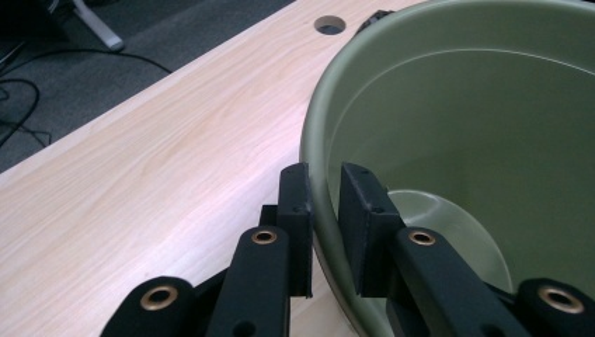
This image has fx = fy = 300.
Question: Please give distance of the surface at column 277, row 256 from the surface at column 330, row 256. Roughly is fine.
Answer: roughly 4 centimetres

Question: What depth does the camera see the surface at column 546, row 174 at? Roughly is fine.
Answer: roughly 21 centimetres

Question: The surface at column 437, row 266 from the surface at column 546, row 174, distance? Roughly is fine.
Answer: roughly 21 centimetres

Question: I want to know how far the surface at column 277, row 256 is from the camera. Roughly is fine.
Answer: roughly 6 centimetres

